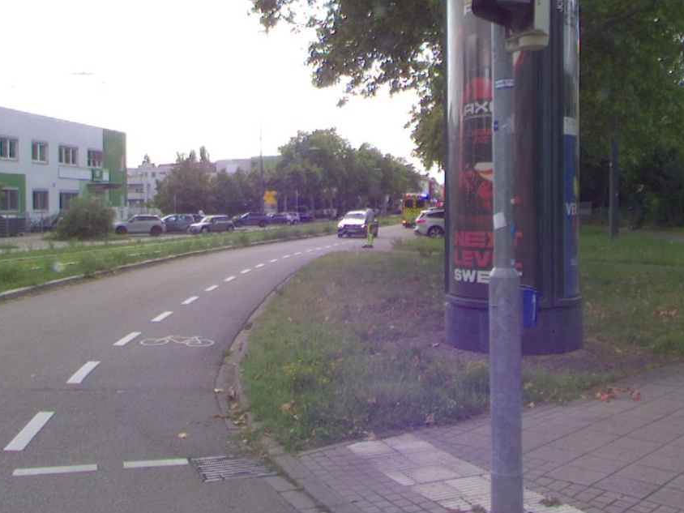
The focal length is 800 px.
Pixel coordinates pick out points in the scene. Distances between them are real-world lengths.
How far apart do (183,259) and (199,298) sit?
9954 mm

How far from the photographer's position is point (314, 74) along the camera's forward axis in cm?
2106

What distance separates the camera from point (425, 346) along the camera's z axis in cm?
915

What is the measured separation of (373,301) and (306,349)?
14.2 ft

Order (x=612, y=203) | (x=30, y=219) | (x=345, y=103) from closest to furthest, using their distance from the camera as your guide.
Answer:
1. (x=345, y=103)
2. (x=612, y=203)
3. (x=30, y=219)

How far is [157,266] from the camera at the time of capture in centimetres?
2090

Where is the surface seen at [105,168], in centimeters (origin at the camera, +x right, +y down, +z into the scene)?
(-2252, -811, 7449)

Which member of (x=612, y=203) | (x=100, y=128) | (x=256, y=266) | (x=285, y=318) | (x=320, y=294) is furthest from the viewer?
(x=100, y=128)

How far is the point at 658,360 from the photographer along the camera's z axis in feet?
29.7

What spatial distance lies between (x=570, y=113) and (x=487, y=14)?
4923 millimetres

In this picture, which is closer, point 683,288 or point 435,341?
point 435,341

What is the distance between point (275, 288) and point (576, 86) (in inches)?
336

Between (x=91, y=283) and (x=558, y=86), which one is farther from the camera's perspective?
(x=91, y=283)

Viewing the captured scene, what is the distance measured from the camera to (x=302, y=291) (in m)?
13.9

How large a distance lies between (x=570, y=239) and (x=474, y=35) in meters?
2.36

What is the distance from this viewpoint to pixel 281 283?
1676cm

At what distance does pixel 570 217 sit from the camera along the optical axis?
868 cm

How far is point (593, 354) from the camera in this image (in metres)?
8.81

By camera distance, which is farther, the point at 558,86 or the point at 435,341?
the point at 435,341

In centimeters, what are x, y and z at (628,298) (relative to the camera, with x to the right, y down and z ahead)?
(468, 65, 1335)

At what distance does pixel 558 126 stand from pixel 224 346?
14.6 feet

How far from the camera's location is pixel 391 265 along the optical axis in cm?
1872

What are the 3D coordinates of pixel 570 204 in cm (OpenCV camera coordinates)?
(244, -54, 865)
